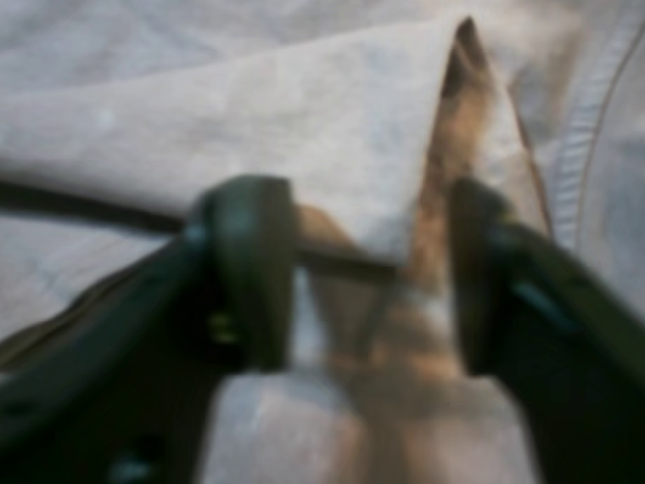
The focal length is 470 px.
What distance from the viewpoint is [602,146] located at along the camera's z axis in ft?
0.408

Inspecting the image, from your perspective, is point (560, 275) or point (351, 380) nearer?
point (560, 275)

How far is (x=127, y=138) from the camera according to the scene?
0.396ft

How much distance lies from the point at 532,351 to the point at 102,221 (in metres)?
0.111

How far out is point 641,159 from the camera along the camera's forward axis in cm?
12.3

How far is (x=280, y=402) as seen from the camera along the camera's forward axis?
136mm

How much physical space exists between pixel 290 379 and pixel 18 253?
0.081 meters

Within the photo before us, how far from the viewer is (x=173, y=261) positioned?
0.086 metres

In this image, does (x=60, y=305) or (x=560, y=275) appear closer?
(x=560, y=275)

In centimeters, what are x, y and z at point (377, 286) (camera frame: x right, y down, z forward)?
(1.5, 1.2, 12.3)

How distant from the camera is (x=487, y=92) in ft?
0.397

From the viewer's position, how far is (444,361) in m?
0.128

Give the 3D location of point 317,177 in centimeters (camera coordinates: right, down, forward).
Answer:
(-0.1, -1.5, 11.2)

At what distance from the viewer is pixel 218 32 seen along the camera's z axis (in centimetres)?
14.5

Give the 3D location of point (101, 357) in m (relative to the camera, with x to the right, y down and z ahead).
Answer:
(-0.029, 0.016, 0.065)

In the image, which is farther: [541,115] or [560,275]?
[541,115]

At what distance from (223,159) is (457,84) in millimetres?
63

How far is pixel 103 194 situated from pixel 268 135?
44mm

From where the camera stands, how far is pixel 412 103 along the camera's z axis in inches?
4.24

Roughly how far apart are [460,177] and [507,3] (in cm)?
6.0
